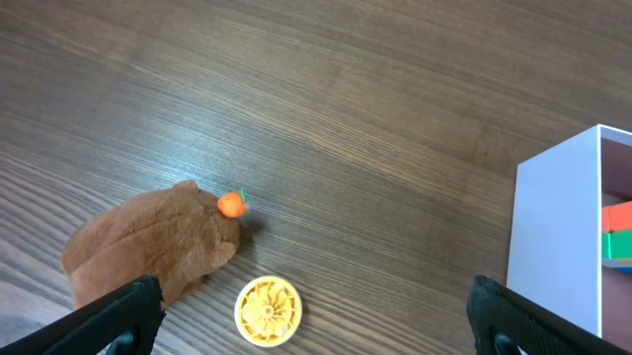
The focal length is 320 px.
| the yellow disc seen at (x=269, y=307) side-to-side offset from the jaws | Left: 3.5 centimeters |
| camera-to-yellow disc seen at (x=269, y=307) distance | 24.3 centimeters |
